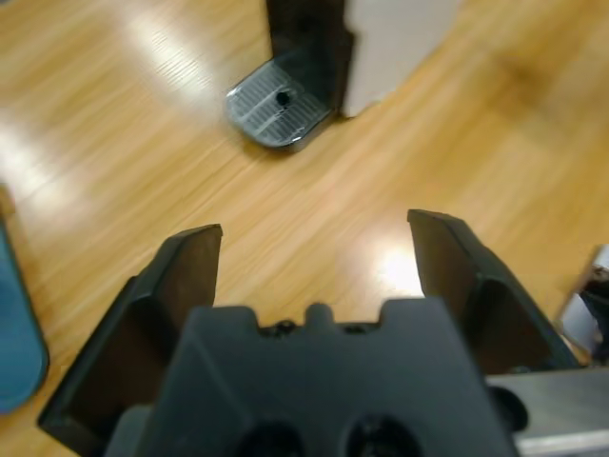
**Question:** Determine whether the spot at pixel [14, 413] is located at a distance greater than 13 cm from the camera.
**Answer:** Yep

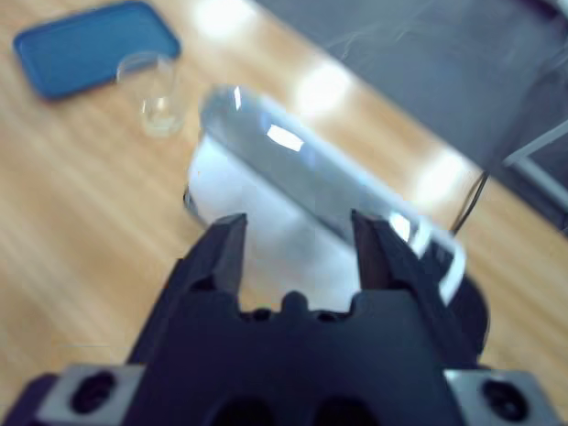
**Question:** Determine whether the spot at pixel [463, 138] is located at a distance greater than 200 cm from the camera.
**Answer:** Nope

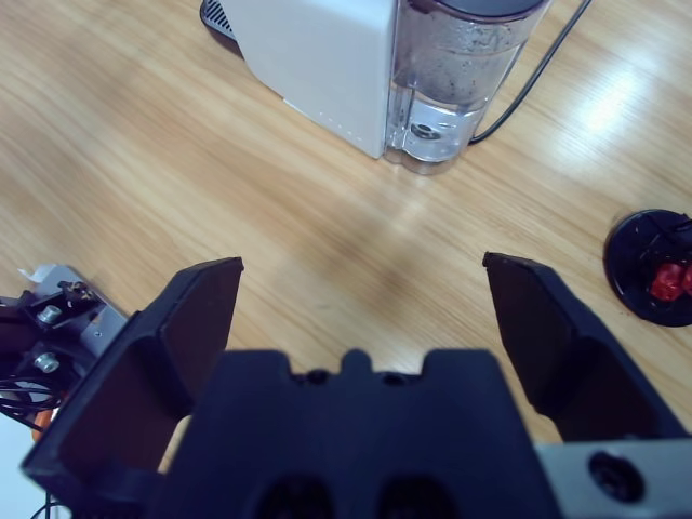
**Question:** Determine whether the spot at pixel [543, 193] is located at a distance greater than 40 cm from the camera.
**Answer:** Nope

